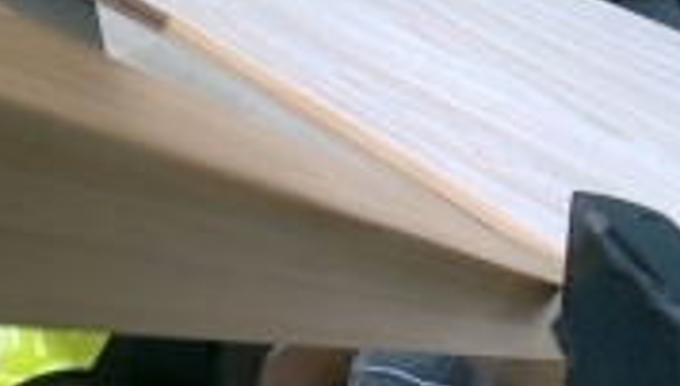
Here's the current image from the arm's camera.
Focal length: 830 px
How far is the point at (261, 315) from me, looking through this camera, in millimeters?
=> 70 millimeters
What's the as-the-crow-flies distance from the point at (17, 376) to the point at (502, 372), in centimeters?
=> 13.8 centimeters
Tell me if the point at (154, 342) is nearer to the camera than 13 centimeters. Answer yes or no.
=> yes
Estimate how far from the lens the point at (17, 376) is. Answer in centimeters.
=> 21.8 centimeters
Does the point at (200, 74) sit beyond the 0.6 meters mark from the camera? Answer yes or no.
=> no
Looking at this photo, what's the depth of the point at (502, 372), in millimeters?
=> 250 millimeters
